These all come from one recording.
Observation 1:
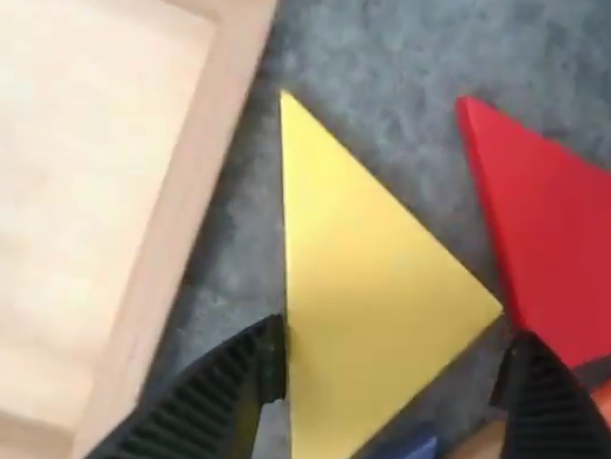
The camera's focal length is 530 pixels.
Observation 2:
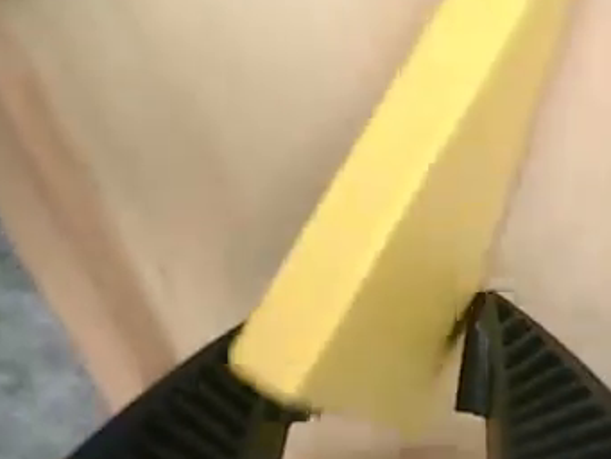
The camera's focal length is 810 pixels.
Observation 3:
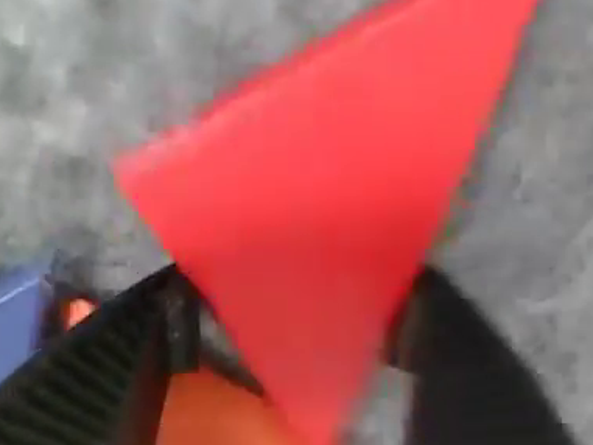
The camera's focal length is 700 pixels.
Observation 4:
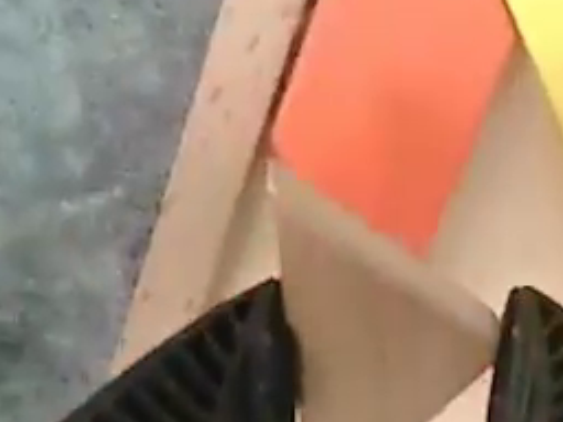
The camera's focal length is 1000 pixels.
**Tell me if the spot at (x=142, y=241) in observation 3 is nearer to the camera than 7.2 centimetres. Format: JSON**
{"value": false}

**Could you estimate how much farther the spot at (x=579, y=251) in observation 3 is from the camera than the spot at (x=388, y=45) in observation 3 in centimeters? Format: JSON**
{"value_cm": 2.7}

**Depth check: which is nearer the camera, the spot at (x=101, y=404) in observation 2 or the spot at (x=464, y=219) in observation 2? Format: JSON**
{"value": "spot at (x=464, y=219) in observation 2"}

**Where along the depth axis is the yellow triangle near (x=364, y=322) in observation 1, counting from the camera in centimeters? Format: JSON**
{"value_cm": 11.9}

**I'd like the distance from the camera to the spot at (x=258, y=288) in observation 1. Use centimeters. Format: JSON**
{"value_cm": 12.8}

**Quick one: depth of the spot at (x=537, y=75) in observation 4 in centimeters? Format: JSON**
{"value_cm": 13.4}

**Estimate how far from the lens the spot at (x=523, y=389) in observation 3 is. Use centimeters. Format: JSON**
{"value_cm": 9.7}

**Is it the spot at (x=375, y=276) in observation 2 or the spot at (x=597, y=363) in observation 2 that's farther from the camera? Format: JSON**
{"value": "spot at (x=597, y=363) in observation 2"}

